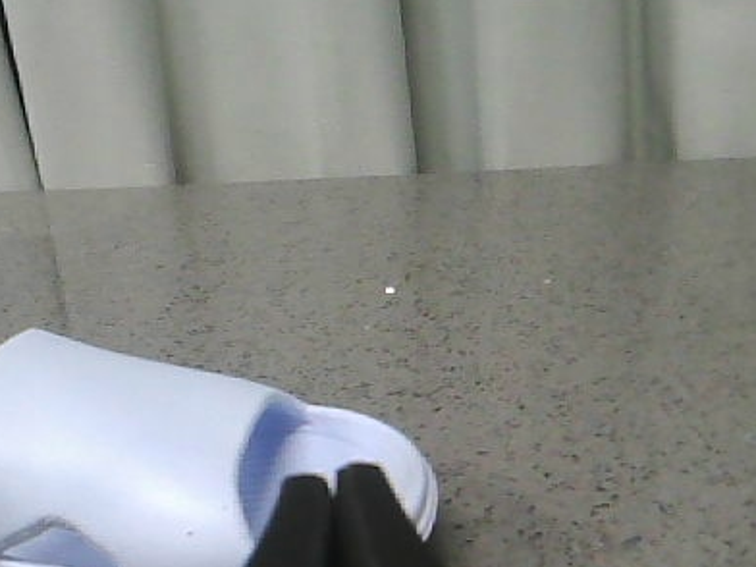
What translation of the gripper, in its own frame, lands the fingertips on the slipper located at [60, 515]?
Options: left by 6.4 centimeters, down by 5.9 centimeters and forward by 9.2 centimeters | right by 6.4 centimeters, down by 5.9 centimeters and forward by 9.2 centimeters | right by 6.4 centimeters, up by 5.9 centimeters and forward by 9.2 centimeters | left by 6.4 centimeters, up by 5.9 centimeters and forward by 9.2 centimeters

left by 6.4 centimeters, down by 5.9 centimeters and forward by 9.2 centimeters

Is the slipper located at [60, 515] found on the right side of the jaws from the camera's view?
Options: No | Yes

No

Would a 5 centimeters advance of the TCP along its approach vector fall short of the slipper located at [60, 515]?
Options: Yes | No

Yes

